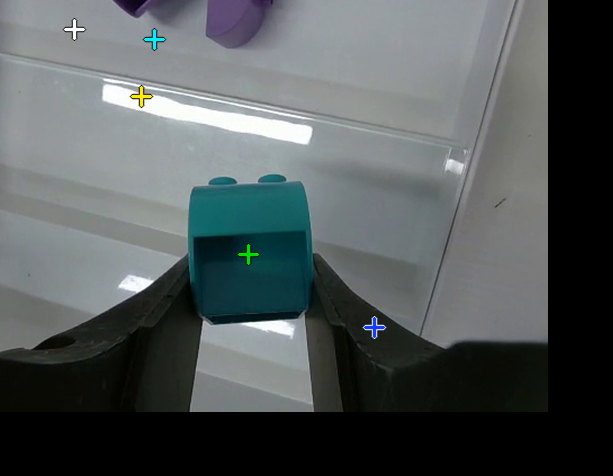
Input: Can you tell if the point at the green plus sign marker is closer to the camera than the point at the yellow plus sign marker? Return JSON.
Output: {"value": true}
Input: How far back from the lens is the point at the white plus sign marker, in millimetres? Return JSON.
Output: {"value_mm": 238}
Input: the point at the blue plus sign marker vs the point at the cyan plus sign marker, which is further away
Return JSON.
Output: {"value": "point at the cyan plus sign marker"}
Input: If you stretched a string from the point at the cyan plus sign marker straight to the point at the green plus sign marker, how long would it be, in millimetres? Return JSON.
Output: {"value_mm": 159}
